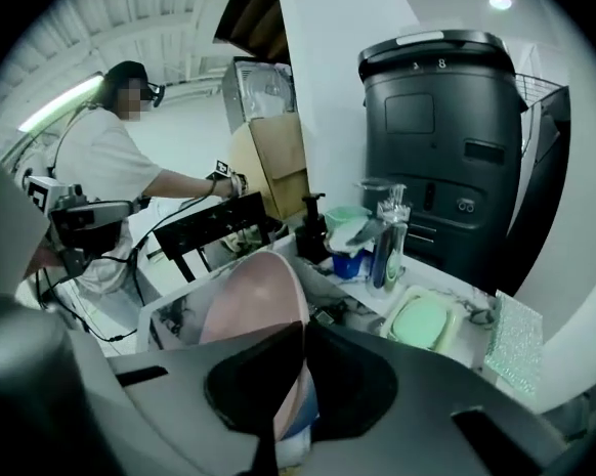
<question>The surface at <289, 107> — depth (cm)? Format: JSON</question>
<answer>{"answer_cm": 125.2}</answer>
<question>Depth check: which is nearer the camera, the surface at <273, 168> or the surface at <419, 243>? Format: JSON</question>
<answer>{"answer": "surface at <419, 243>"}</answer>
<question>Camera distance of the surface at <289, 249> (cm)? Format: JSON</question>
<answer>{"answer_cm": 35.0}</answer>
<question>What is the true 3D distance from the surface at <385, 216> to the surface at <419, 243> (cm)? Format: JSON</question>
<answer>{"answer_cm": 44.2}</answer>
